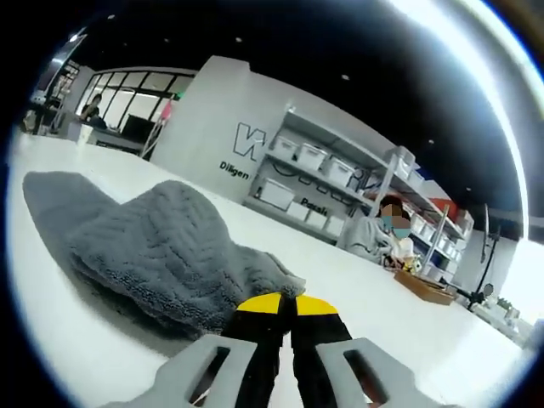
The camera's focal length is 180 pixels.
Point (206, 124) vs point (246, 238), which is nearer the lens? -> Point (246, 238)
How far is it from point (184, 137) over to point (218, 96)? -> Roughly 0.81 m
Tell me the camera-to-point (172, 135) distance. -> Roughly 2.16 m
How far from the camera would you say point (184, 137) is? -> Roughly 2.22 m
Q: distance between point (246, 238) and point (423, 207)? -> Roughly 3.36 m
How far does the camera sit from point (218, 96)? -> Roughly 2.20 m
